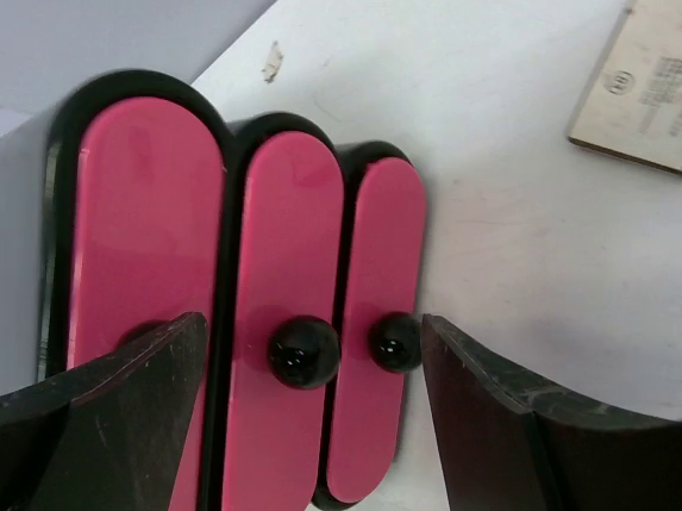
Q1. Is it the case that the knobs at <304, 351> lies farther from the camera than the surface at <263, 48>?
A1. nope

Q2. Which of the surface at <584, 2> and the surface at <437, 372> is at the greater distance from the camera?
A2. the surface at <584, 2>

Q3. Camera-to-surface at <191, 449> range (cm)? No need to be exact.
A3. ~19 cm

Q4. The surface at <618, 110> is how far from the camera (cm)? No need to be exact.
A4. ~19 cm

Q5. Let me know the depth of the surface at <512, 179>. (Unit: cm) No need to be exact.
A5. ~23 cm

Q6. Next, the distance between the knobs at <304, 351> and the surface at <437, 372>. (Unit: cm) No need to be exact.
A6. ~8 cm

Q7. What depth would a depth sensor at the camera report for the surface at <286, 446> (cm)? No need to be exact.
A7. ~21 cm

